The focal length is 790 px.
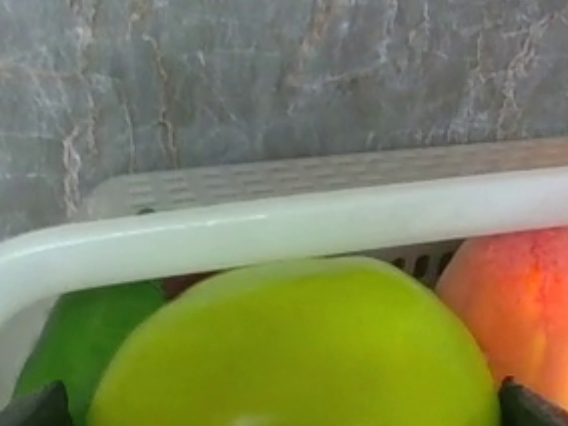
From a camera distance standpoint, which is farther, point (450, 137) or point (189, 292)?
point (450, 137)

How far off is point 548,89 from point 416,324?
0.173 m

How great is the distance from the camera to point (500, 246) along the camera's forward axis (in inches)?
6.67

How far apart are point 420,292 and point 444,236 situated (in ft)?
0.094

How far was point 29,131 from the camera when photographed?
241 millimetres

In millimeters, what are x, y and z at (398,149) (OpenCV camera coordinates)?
(38, -20, 263)

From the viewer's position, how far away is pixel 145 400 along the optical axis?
4.87 inches

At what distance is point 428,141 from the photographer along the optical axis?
274mm

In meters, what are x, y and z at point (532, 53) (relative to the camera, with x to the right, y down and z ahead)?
(0.083, -0.053, 0.268)

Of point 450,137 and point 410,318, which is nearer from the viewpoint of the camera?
point 410,318

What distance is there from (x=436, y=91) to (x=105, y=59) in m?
0.107

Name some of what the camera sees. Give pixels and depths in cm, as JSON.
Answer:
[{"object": "basket", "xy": [454, 209], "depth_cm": 15.9}, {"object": "green apple", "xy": [294, 410], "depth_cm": 11.8}]

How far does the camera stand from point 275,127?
25.9 cm

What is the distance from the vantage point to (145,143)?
0.823 ft

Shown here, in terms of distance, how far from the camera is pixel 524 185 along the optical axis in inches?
6.34

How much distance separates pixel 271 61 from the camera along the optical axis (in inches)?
9.75

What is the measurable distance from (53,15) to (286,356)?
146 mm
